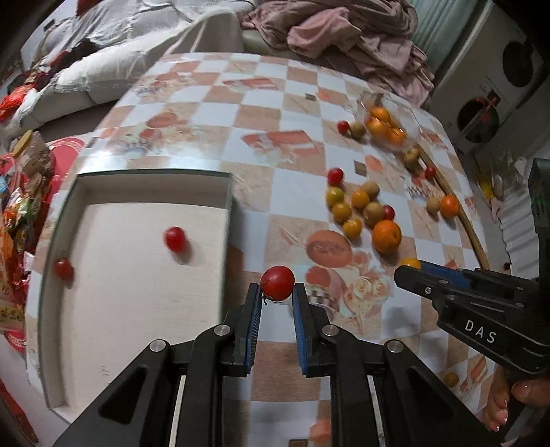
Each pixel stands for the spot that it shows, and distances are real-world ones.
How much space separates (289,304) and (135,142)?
296 mm

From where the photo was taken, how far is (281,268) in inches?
4.75

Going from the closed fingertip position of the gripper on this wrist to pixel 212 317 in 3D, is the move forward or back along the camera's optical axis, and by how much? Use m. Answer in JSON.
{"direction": "forward", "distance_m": 0.041}

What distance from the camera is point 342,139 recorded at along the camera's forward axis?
29.3 centimetres

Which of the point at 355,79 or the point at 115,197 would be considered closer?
the point at 115,197

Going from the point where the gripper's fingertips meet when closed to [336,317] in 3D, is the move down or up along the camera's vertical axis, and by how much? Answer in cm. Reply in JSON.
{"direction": "down", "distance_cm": 4.7}

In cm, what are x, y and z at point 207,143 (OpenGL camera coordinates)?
(-9.1, 12.0, -24.9)

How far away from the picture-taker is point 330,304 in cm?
19.7

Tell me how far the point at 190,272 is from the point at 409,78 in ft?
3.493

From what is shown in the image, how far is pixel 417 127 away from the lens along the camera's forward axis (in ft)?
0.941

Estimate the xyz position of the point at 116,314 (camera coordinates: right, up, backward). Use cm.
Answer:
(-15.6, -7.7, -15.0)

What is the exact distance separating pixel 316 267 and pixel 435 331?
194 millimetres

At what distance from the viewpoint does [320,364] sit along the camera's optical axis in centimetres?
6.6

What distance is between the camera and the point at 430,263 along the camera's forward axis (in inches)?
5.89

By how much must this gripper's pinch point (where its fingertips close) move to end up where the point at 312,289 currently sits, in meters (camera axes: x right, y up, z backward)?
(0.035, -0.019, -0.070)

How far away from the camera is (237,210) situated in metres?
0.220

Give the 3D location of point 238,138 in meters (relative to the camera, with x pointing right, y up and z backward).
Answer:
(-0.052, 0.128, -0.259)

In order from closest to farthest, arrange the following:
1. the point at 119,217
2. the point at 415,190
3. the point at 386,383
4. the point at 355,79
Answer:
the point at 386,383
the point at 119,217
the point at 415,190
the point at 355,79

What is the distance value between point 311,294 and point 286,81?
1.281 ft

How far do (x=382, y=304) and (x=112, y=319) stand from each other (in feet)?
0.923

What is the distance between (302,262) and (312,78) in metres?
0.400

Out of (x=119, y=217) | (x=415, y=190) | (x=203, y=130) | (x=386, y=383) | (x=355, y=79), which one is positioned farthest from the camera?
(x=355, y=79)

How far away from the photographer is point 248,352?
72 millimetres

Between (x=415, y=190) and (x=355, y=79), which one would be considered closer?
(x=415, y=190)

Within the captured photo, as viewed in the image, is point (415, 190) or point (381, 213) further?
point (415, 190)

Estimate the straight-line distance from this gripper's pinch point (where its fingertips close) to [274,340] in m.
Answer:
0.077

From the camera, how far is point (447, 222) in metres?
0.273
